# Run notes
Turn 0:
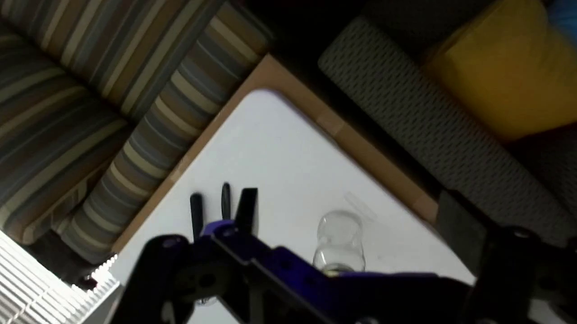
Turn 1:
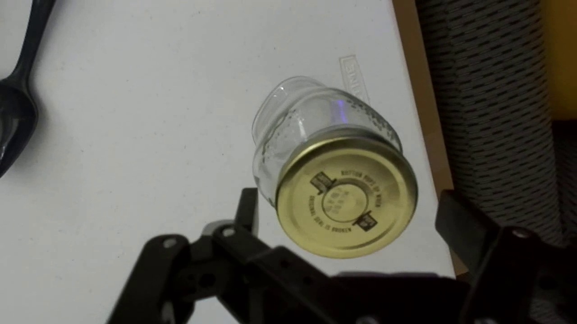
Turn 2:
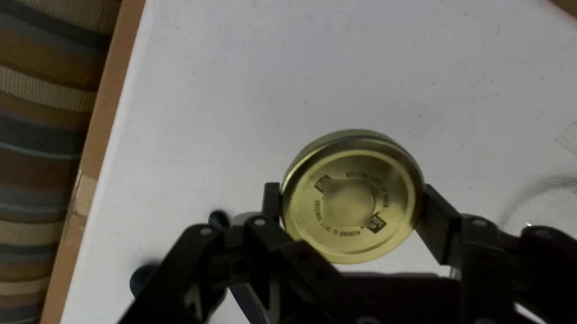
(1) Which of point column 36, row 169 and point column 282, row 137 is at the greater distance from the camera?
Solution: Point column 36, row 169.
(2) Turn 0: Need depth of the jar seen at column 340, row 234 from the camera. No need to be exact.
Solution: 567 millimetres.
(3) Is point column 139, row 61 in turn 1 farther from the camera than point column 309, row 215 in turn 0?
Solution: No.
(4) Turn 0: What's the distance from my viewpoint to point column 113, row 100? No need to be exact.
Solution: 852 millimetres.
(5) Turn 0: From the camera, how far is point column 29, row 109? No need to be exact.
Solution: 724 millimetres.
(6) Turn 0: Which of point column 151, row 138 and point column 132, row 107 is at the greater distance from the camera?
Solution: Point column 132, row 107.
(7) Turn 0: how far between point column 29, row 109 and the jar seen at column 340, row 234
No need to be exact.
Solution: 717 millimetres.
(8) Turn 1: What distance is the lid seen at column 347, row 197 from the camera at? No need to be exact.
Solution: 151 millimetres.
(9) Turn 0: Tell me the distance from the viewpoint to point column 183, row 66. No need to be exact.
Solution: 672 millimetres.
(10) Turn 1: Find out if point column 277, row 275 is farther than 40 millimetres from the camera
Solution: Yes.
